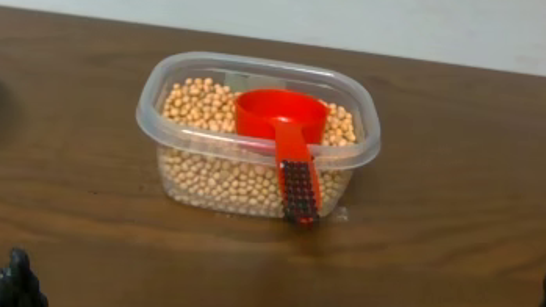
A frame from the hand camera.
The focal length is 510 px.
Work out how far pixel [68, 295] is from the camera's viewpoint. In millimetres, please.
284 mm

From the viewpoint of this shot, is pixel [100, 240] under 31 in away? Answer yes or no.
yes

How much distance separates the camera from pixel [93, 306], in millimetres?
280 mm

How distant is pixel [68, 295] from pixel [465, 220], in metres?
0.276 m

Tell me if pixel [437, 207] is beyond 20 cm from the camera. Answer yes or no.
yes

